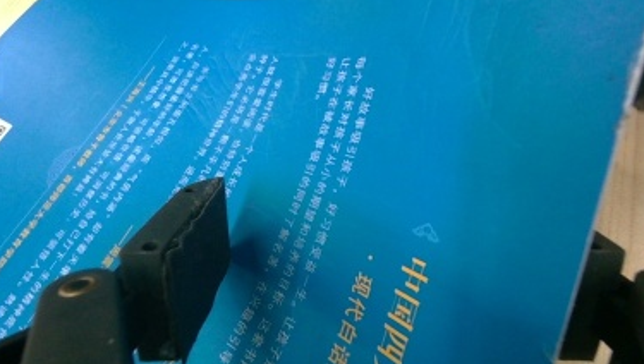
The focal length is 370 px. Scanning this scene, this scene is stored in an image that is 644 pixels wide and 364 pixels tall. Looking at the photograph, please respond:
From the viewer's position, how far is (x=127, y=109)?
0.474ft

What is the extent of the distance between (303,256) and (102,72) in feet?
0.408

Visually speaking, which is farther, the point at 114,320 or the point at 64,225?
the point at 64,225

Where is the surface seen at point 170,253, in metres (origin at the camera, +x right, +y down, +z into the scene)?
(-0.026, 0.012, 0.064)

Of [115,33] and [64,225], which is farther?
[115,33]

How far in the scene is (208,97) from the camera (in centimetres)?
13.6

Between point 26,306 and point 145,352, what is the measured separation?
0.272 feet

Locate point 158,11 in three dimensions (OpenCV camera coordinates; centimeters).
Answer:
(-7.3, -7.7, 16.4)

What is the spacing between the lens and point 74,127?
0.147 meters

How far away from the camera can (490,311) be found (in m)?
0.069

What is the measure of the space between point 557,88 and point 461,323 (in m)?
0.054

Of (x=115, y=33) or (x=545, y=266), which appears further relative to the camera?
(x=115, y=33)

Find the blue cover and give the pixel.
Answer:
(382, 145)

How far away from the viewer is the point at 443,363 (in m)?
0.068

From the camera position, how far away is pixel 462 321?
69 millimetres

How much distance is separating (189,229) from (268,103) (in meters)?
0.065

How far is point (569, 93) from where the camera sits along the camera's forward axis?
79 millimetres

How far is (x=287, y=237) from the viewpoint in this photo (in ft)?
0.342
